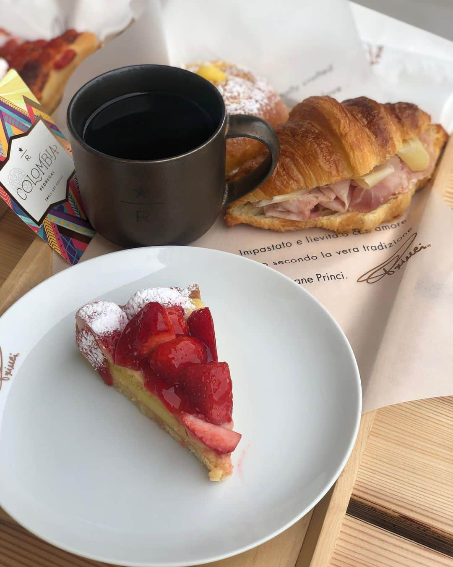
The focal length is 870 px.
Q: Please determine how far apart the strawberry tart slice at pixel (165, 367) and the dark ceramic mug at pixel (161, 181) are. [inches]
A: 4.0 inches.
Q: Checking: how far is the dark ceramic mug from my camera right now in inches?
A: 17.8 inches.
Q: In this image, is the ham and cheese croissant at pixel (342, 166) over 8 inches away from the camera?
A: Yep.
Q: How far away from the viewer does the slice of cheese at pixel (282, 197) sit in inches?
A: 19.9 inches.
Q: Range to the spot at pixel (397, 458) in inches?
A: 16.9 inches.
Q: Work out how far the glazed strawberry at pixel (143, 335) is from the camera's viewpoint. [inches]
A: 16.2 inches.
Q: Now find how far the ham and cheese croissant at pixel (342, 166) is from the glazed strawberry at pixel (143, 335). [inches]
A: 6.4 inches.
